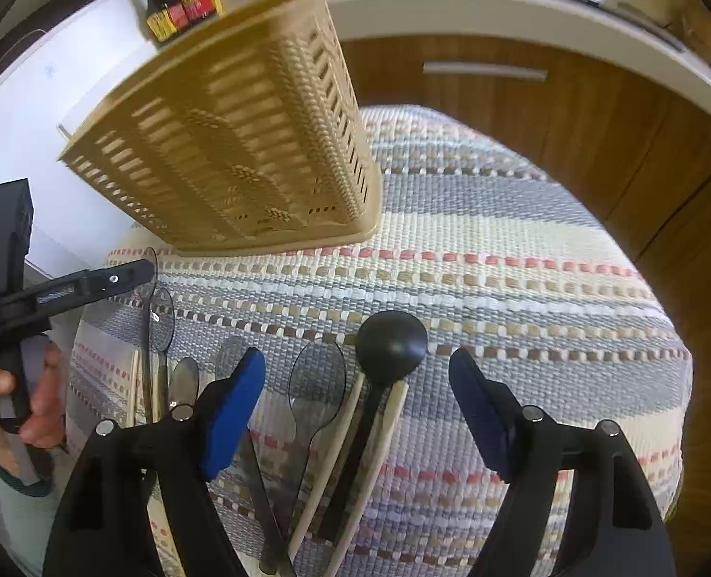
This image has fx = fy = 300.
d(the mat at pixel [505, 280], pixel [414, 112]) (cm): 17.0
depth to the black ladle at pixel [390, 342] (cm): 15.2
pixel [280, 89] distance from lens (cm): 8.4
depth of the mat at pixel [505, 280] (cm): 15.9
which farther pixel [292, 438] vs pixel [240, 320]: pixel [240, 320]
